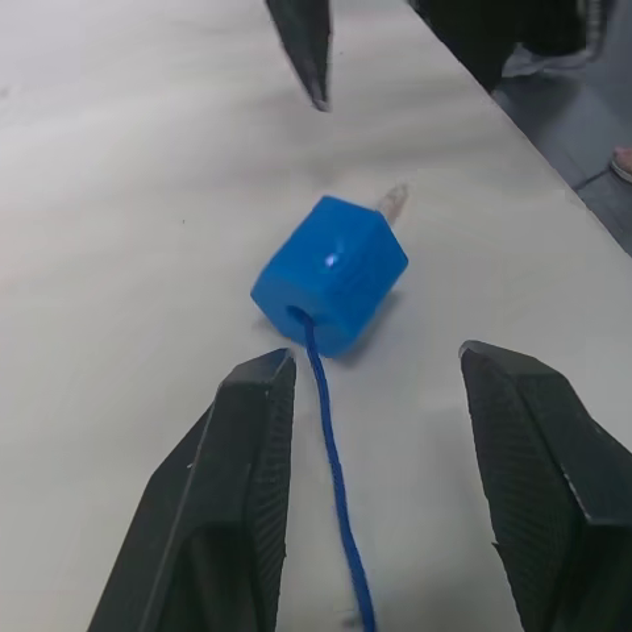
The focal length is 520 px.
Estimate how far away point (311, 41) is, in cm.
14.6
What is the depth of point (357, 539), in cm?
10.6
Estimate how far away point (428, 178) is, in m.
0.175
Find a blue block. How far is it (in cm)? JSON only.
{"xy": [335, 270], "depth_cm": 11.9}
